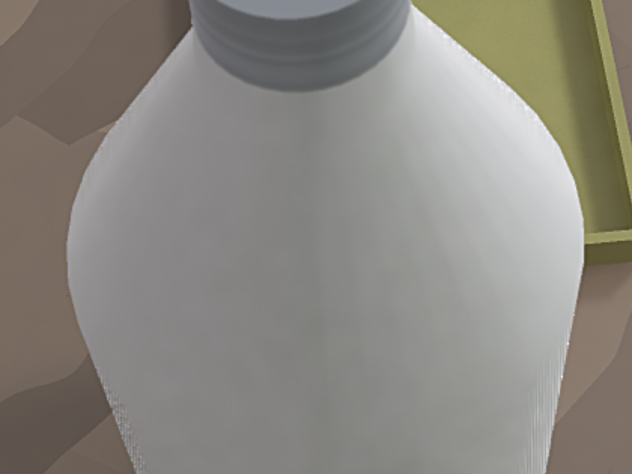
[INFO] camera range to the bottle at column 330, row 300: 24.3 centimetres.
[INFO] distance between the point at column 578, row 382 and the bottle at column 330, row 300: 29.1 centimetres.
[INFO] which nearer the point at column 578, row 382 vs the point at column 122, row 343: The point at column 122, row 343.
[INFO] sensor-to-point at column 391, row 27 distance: 21.9 centimetres.
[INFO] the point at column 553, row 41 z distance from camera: 58.2 centimetres.
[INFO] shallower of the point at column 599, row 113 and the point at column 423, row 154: The point at column 423, row 154.
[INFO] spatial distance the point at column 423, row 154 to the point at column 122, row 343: 6.1 centimetres.
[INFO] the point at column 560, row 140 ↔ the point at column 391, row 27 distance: 35.0 centimetres.
